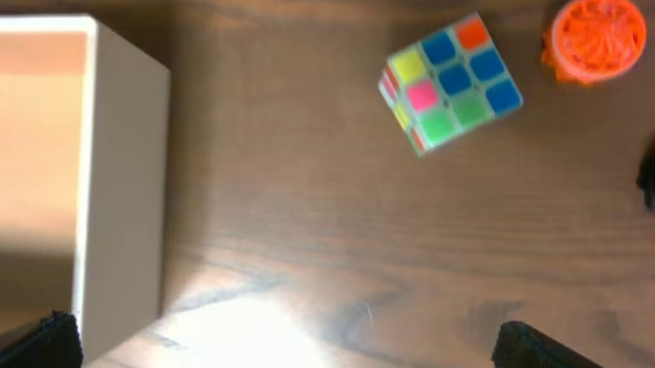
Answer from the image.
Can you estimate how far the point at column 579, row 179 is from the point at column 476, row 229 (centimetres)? 7.1 cm
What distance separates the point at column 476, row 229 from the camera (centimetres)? 30.2 cm
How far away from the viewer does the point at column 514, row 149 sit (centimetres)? 30.3 cm
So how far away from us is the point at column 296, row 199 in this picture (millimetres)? 309 mm
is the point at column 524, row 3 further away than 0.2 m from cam Yes
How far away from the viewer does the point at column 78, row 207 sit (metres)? 0.315 m
